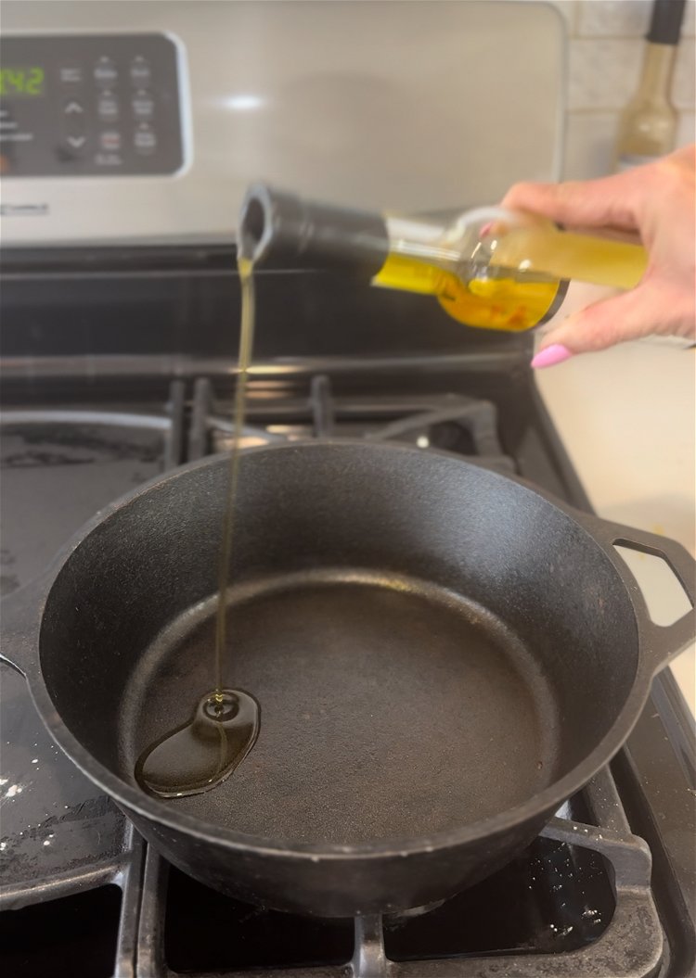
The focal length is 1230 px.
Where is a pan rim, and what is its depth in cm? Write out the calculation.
Location: (331, 849)
Edge pixels: (28, 678), (629, 731)
Apparent span = sqrt((629 - 28)^2 + (731 - 678)^2) = 603 px
True span: about 23.4 cm
Distance = focal length * true span / apparent span = 1230 * 23.4 / 603 = 47.7 cm
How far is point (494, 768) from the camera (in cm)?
61.3
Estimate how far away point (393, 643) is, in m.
0.688
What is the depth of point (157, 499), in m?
0.661
